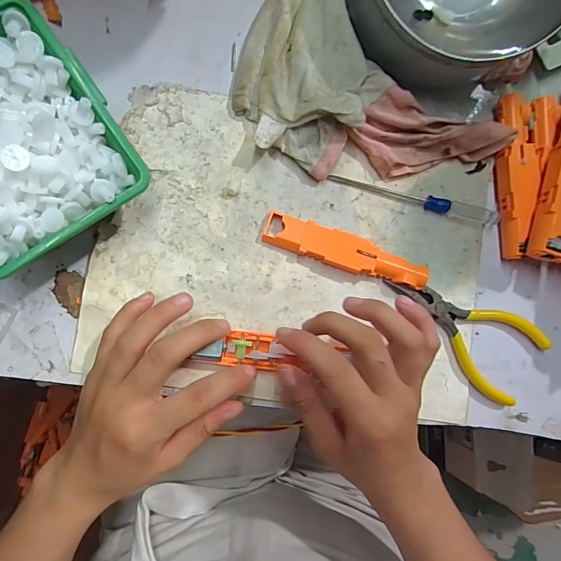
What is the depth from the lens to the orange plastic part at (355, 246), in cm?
27.4
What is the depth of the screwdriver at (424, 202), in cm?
28.4
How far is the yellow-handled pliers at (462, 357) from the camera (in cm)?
28.0
